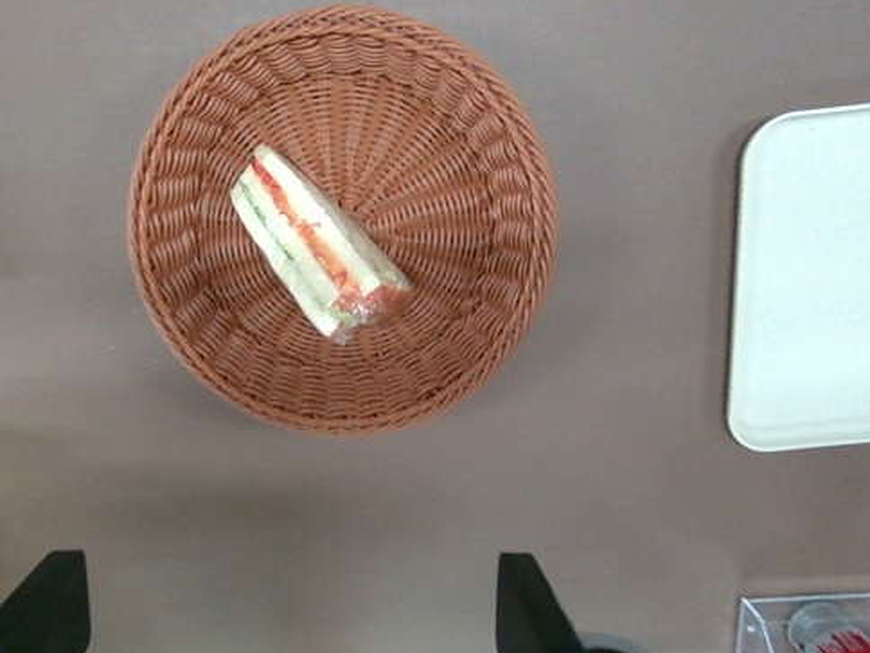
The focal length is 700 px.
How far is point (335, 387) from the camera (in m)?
0.540
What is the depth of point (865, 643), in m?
0.568
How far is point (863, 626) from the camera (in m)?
0.616
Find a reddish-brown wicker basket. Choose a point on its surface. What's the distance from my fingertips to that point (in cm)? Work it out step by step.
Where the fingertips would meet: at (298, 562), depth ≈ 16.3 cm
Reddish-brown wicker basket: at (390, 114), depth ≈ 48.9 cm
Forward = object depth − fingertip depth = 48.9 − 16.3 = 32.6 cm
Right of the fingertips ≈ 4.1 cm
Down from the fingertips ≈ -21.0 cm
Straight-line distance = √(forward² + right² + down²) = √(32.6² + 4.1² + (-21.0)²) = 39.0 cm
